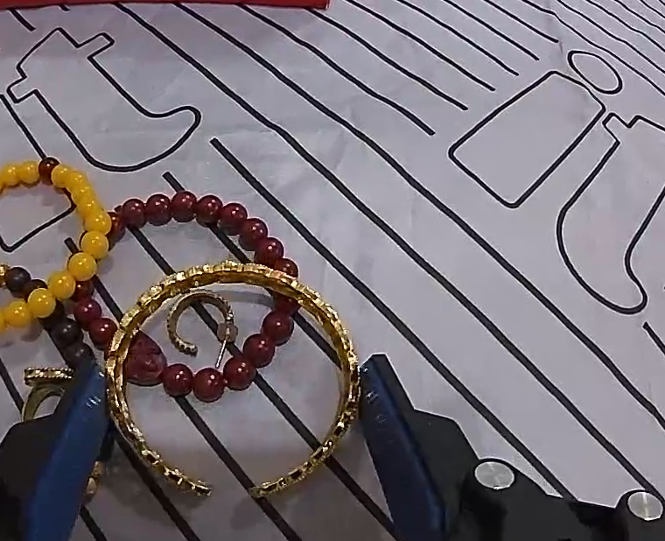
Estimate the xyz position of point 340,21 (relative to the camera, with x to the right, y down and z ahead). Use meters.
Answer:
(0.006, -0.099, 0.202)

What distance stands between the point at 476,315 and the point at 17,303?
0.123m

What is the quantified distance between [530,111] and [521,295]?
0.075m

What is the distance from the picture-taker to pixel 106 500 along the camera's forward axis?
0.376 feet

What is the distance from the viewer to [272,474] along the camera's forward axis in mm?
122

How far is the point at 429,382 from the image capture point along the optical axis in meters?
0.135

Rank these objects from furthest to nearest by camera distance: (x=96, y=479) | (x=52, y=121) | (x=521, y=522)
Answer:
1. (x=52, y=121)
2. (x=96, y=479)
3. (x=521, y=522)

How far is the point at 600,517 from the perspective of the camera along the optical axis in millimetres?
77

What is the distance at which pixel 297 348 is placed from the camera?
0.138 meters

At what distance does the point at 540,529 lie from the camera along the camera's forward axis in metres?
0.069

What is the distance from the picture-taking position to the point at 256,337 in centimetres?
13.4

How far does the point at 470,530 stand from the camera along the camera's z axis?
2.96 inches

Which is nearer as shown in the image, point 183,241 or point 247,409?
point 247,409

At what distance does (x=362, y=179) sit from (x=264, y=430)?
0.262 ft

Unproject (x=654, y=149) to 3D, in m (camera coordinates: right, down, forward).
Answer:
(0.128, -0.044, 0.182)

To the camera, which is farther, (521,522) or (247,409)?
(247,409)

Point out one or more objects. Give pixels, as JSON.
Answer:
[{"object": "wide gold bangle", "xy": [236, 375]}, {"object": "dark red bead bracelet", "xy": [206, 287]}, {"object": "yellow bead bracelet", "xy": [18, 245]}]

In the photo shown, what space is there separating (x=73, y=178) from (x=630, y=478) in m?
0.183
